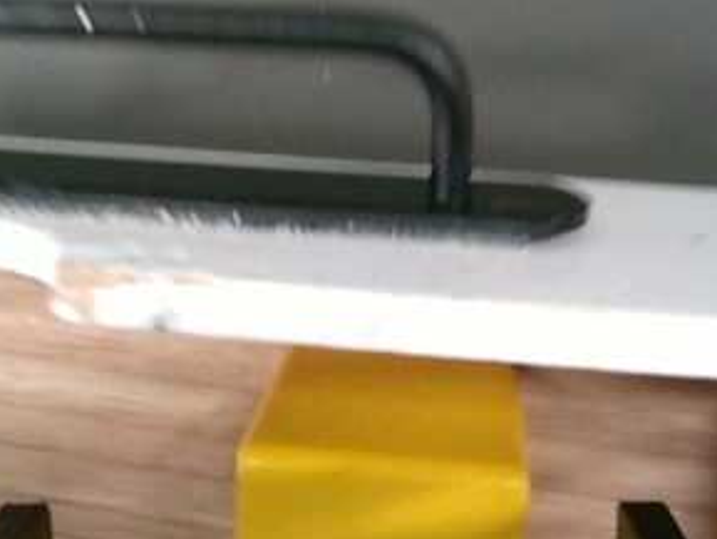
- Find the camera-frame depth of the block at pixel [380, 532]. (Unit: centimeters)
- Around 15.0 cm
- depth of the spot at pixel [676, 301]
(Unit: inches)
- Around 5.5 in
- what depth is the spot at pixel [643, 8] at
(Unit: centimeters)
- Around 29.3 cm
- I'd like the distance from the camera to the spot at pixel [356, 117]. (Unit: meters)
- Around 0.313 m
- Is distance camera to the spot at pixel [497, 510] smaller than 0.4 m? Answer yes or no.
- Yes
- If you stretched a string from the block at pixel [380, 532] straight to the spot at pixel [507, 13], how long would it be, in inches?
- Around 7.7 in
